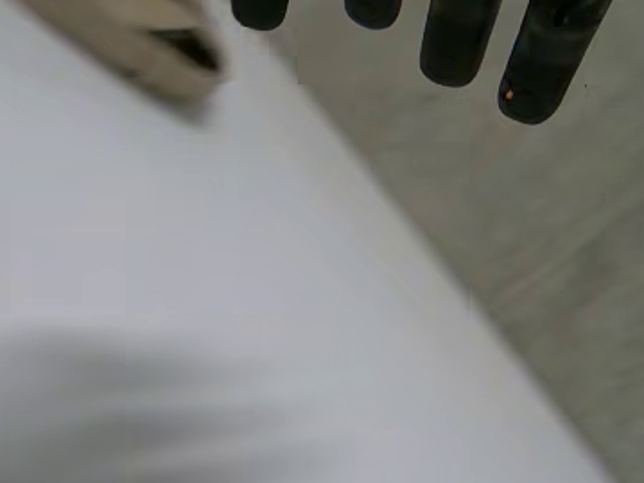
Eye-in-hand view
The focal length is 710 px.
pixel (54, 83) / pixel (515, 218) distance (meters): 0.453
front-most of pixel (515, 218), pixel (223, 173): pixel (223, 173)
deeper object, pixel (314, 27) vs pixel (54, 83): pixel (314, 27)
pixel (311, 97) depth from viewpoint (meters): 0.841
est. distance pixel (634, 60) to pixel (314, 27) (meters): 0.355
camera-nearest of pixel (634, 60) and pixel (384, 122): pixel (634, 60)
